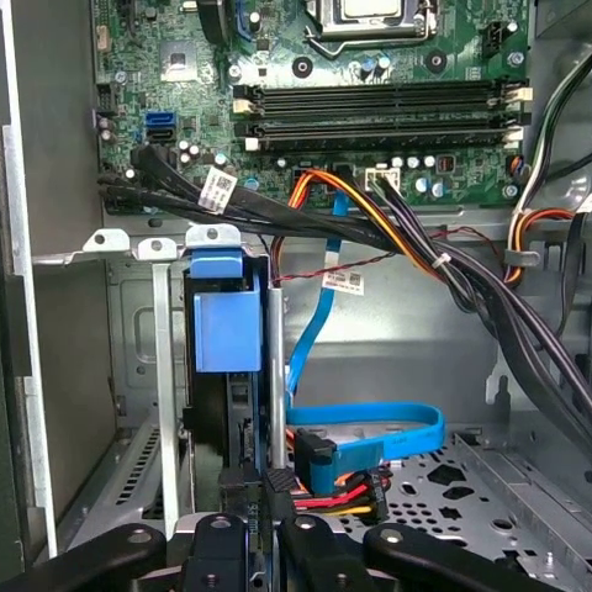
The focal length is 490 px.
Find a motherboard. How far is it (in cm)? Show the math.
Pixel: (402, 91)
Endpoints: (96, 102), (529, 102)
Apparent size = 529 - 96 = 433 px
Real size ≈ 24.0 cm
Depth = focal length * real size / apparent size = 490 * 24.0 / 433 = 27.2 cm
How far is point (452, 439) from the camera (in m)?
0.31
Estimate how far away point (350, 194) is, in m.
0.24
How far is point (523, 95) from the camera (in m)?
0.26
